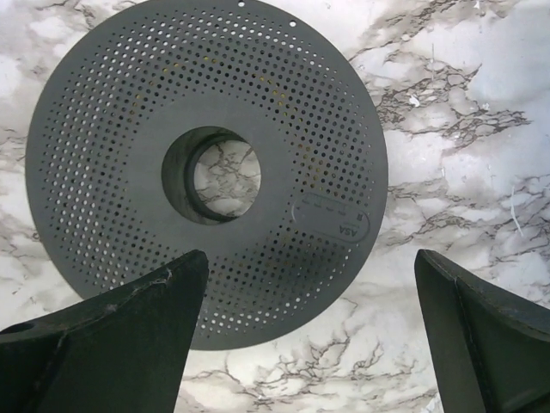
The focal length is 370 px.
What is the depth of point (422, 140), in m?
0.28
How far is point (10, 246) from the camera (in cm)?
26.5
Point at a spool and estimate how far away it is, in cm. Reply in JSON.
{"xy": [135, 103], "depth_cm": 20.3}
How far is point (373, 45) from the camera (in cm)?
27.4
